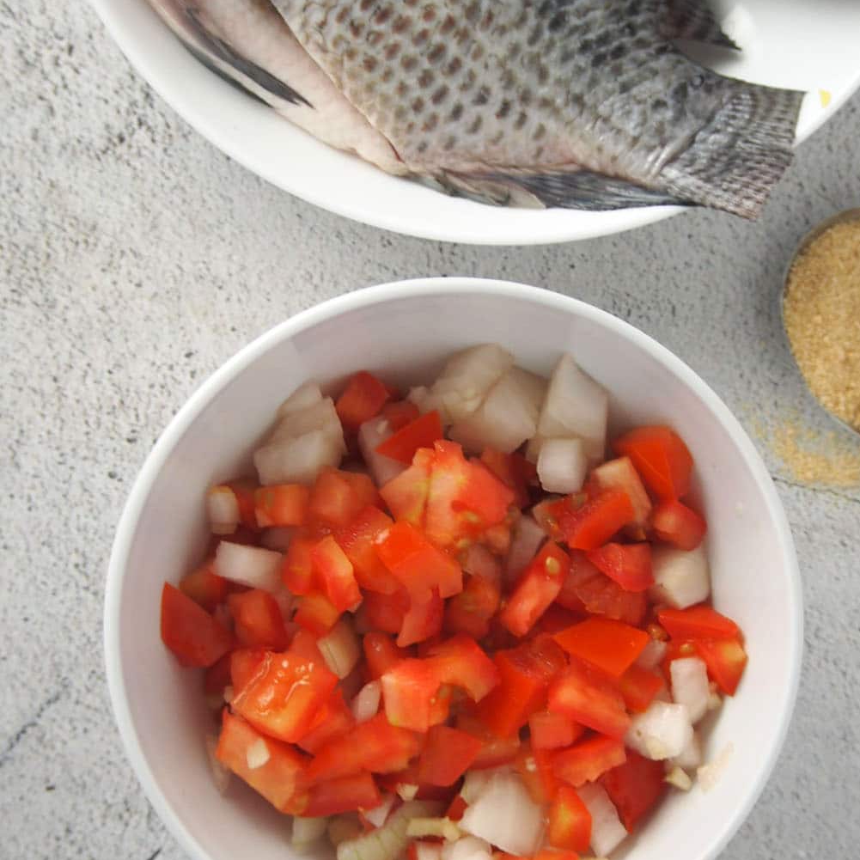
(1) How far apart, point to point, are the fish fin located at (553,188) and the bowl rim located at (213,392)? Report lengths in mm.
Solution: Approximately 89 mm.
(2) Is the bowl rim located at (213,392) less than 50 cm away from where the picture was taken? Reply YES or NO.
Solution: YES
